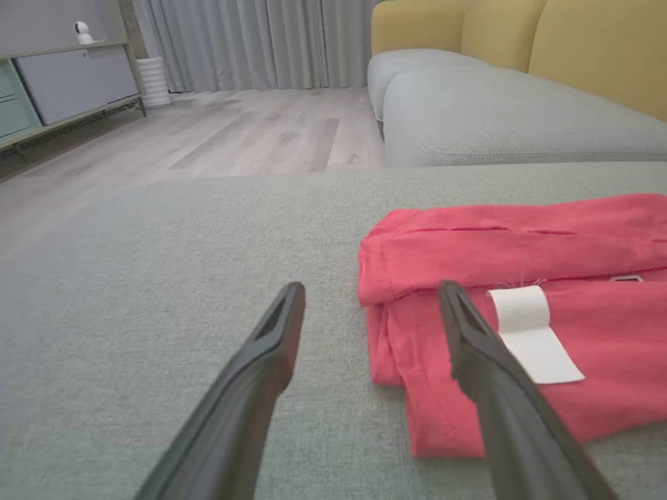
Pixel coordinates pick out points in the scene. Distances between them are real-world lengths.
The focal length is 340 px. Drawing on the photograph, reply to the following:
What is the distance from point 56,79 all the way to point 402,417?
8.161 ft

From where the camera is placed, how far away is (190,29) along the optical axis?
10.794 feet

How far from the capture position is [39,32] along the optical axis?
2.12 m

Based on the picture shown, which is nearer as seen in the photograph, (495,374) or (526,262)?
(495,374)

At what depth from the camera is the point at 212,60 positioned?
340.3cm

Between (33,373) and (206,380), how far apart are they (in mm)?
100

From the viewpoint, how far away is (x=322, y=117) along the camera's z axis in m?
2.35

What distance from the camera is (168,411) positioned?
0.16 metres

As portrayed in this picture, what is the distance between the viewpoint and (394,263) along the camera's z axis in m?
0.18

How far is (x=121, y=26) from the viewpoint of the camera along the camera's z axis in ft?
9.17

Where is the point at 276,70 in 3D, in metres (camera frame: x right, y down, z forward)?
(-0.536, -1.711, 3.377)

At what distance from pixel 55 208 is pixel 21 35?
55.68 inches

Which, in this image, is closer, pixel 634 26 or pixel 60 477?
pixel 60 477

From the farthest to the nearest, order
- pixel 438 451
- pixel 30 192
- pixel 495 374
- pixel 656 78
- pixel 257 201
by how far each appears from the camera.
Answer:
pixel 30 192 > pixel 656 78 > pixel 257 201 > pixel 438 451 > pixel 495 374

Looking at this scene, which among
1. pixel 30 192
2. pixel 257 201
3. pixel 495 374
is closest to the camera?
pixel 495 374

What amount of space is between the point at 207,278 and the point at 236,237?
5.3 cm

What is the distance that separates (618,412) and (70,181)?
196.4 centimetres

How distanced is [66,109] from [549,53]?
2.39 m

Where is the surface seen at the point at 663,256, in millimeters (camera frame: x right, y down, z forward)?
(199, 3, 181)

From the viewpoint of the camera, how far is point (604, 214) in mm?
210

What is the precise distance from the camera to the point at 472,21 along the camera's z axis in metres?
2.09

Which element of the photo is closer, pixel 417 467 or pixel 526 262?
pixel 417 467

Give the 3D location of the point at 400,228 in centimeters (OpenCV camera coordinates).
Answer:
(4.4, -1.3, 21.8)
